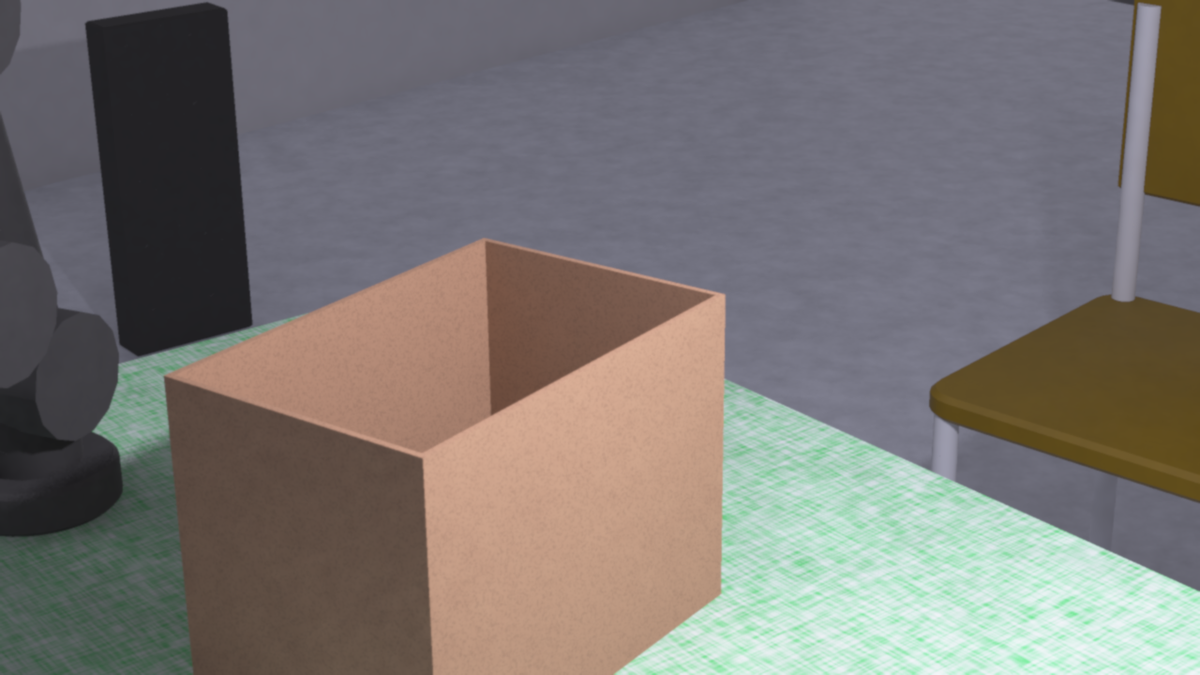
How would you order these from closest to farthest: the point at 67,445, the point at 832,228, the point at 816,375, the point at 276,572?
1. the point at 276,572
2. the point at 67,445
3. the point at 816,375
4. the point at 832,228

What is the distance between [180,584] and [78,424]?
0.157m

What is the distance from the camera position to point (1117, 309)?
7.840 feet

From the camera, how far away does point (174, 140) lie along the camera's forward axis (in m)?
3.417

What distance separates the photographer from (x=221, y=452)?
116.4 cm

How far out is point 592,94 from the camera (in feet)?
16.781

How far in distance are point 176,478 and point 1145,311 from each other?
1.496 metres

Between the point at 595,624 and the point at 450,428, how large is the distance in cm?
22.3

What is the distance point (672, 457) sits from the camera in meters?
1.279

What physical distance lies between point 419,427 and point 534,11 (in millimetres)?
4182

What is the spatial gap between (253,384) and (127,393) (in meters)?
0.511

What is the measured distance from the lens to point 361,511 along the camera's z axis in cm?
110.7

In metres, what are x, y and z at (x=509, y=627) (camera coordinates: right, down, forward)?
(-0.053, 0.170, 1.167)

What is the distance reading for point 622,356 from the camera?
1.204 meters

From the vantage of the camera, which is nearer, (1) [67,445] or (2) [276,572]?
(2) [276,572]

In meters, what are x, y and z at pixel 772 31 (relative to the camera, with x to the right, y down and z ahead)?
(0.495, -0.880, 5.742)

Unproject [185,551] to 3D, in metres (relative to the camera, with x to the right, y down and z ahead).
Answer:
(-0.252, 0.130, 1.215)

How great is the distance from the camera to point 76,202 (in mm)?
4316

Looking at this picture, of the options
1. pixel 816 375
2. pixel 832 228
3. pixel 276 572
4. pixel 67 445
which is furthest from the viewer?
pixel 832 228

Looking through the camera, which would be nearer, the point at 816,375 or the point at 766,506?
the point at 766,506

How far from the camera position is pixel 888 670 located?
50.28 inches

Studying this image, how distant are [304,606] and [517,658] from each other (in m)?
0.129
